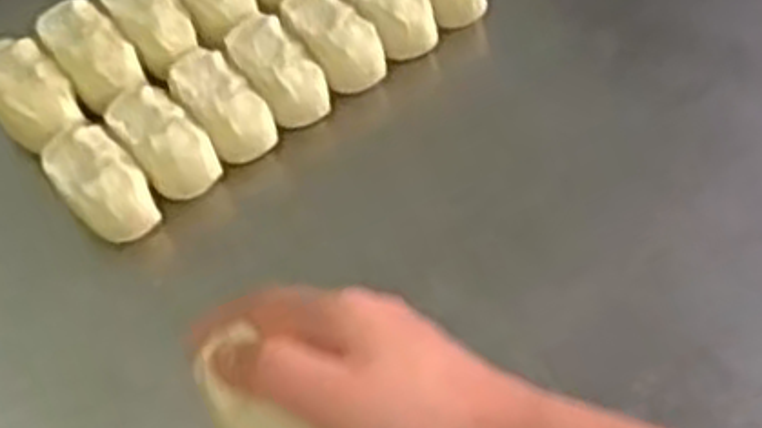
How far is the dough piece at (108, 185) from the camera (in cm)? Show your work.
Opposite edges: (60, 133), (145, 239)
Real span ~ 7.8 cm
Span in the image = sqrt((145 - 60)**2 + (239 - 133)**2) = 136 px
Focal length ~ 1190 px
Distance = focal length * real span / span in the image = 1190 * 7.8 / 136 = 68.2 cm
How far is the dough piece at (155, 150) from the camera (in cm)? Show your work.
Opposite edges: (122, 93), (202, 197)
Real span ~ 7.7 cm
Span in the image = sqrt((202 - 122)**2 + (197 - 93)**2) = 131 px
Distance = focal length * real span / span in the image = 1190 * 7.7 / 131 = 69.9 cm
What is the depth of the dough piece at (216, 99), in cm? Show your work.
Opposite edges: (183, 55), (263, 158)
Real span ~ 7.9 cm
Span in the image = sqrt((263 - 183)**2 + (158 - 55)**2) = 130 px
Distance = focal length * real span / span in the image = 1190 * 7.9 / 130 = 72.3 cm
